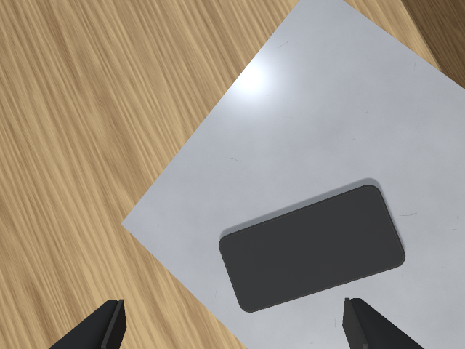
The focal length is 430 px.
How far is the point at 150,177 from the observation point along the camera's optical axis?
1.324 feet

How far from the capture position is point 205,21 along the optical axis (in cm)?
39.2

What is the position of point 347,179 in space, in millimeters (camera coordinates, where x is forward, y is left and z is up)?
(359, -95, -5)

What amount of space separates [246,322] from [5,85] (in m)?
0.334

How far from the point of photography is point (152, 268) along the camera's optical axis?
1.319 ft

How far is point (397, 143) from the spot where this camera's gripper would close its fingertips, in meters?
0.250

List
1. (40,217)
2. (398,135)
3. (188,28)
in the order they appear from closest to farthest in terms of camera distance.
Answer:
(398,135), (188,28), (40,217)

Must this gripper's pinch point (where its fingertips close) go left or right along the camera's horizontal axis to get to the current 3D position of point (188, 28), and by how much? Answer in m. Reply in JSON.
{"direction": "left", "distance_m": 0.041}

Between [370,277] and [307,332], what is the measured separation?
7.0 cm

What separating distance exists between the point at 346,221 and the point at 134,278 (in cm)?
20.1

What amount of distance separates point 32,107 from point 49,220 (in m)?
0.115

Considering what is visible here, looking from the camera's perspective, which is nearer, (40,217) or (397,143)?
(397,143)

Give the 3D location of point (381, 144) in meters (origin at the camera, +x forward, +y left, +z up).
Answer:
(0.353, -0.121, 0.024)

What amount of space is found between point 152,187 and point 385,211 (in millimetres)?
204

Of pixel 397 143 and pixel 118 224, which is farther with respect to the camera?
pixel 118 224

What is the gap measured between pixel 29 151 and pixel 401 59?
1.174ft

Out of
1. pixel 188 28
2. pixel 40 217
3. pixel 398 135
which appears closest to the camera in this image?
pixel 398 135

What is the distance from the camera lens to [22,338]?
43.6 centimetres

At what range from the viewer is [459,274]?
0.338m

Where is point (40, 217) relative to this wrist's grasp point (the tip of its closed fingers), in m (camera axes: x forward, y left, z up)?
(0.282, 0.192, 0.005)

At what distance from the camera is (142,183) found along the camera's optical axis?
0.406m

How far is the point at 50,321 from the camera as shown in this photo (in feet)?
1.406

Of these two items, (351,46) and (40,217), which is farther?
(40,217)

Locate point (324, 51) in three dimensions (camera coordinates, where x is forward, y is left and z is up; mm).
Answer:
(365, -77, 103)

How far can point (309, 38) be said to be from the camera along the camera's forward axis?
14.50 inches

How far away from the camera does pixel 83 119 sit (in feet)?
1.384
